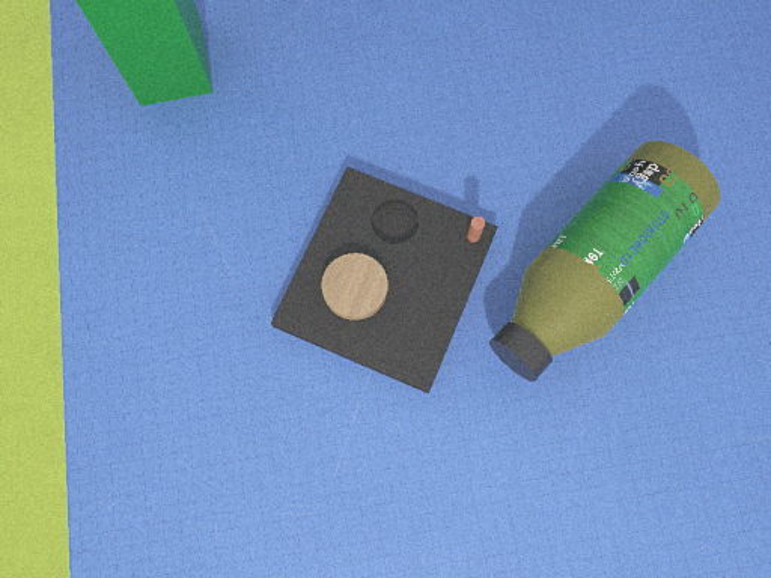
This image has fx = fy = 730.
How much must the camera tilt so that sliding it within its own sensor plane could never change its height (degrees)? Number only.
16
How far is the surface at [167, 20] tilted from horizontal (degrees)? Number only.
90
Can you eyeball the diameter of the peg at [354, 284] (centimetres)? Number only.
3.5
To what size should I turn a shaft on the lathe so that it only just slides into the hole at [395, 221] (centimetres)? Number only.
2.7
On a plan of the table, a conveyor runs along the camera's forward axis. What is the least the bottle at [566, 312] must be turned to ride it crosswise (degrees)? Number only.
47
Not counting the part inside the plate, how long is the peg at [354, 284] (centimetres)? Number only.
0.7
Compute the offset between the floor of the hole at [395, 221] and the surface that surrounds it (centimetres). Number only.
0.6
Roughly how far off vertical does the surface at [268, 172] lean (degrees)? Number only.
90
